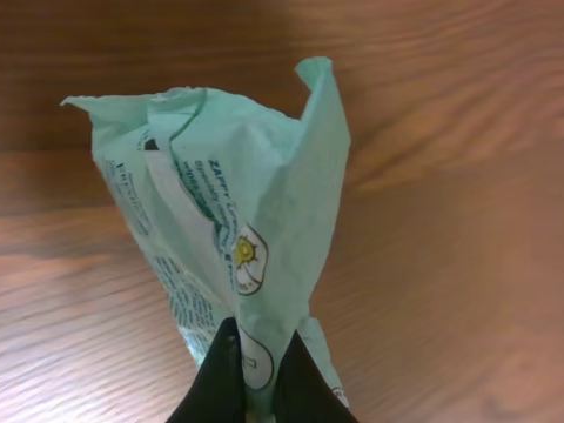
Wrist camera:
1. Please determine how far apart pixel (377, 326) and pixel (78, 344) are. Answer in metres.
0.175m
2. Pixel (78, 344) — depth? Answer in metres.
0.156m
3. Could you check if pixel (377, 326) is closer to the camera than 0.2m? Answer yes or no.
No
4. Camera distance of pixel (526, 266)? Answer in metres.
0.337m
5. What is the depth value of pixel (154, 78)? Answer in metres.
0.170m
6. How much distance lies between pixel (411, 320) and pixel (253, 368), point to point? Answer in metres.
0.220m
